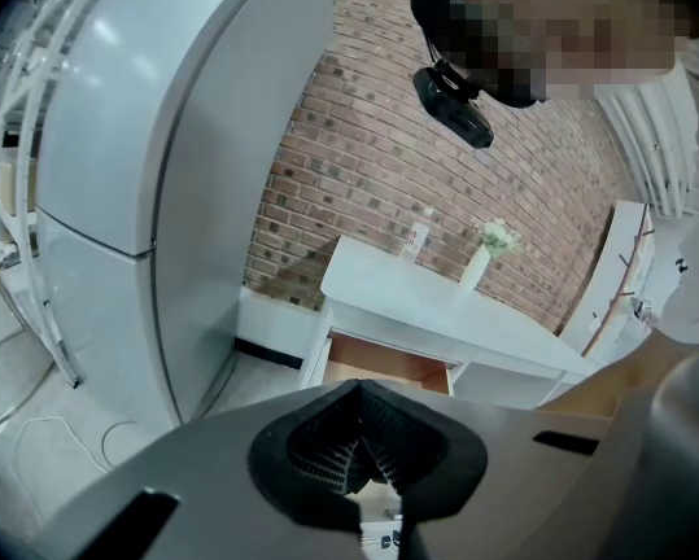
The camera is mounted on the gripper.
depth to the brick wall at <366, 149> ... 678 millimeters.
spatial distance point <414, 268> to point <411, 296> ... 349 millimeters.
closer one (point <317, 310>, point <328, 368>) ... Point <328, 368>.
